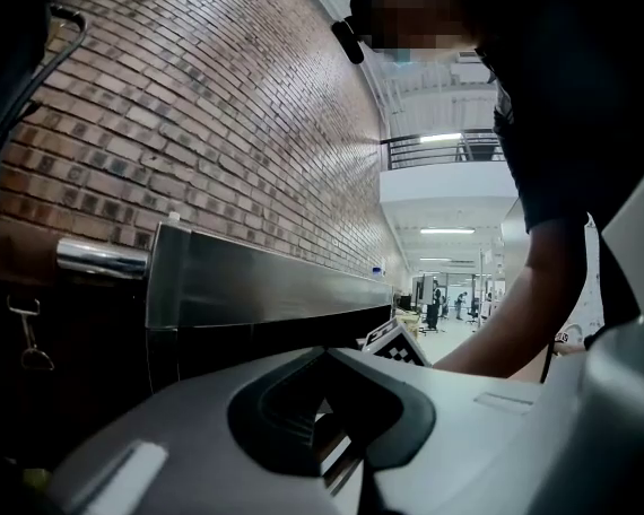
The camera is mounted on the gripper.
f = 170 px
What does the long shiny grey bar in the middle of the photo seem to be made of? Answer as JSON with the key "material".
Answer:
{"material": "metal"}
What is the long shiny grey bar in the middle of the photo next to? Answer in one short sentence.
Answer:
The long shiny grey bar is next to the brick wall.
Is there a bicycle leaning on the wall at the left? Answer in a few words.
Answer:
No, there isn't.
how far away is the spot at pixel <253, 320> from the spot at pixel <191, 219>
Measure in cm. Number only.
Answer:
52.6
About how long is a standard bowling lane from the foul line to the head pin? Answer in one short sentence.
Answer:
It is about 60 feet, or roughly 18.3 metres, long.
